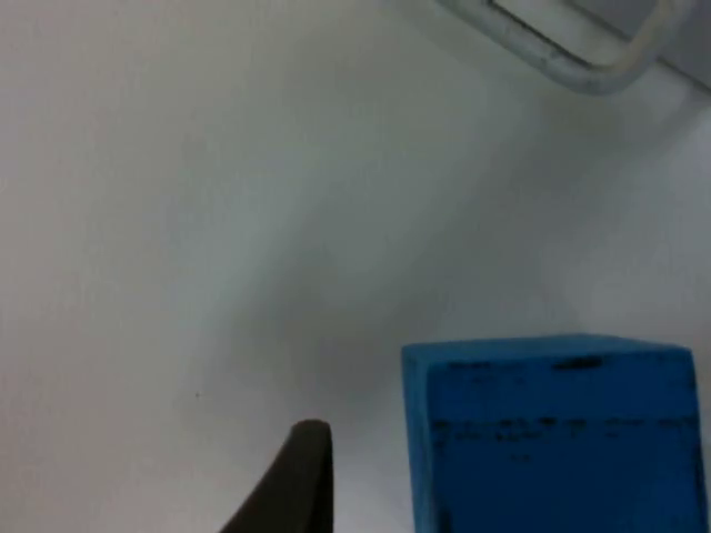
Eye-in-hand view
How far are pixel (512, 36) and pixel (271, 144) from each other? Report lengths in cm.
It comes to 6.9 centimeters.
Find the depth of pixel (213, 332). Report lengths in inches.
It's roughly 6.7 inches from the lens.
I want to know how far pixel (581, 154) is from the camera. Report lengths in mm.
Around 176 millimeters.
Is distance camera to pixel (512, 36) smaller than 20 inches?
yes
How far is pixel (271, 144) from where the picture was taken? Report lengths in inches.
The camera is 6.9 inches from pixel (271, 144).
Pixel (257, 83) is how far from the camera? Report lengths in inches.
6.9 inches or so.
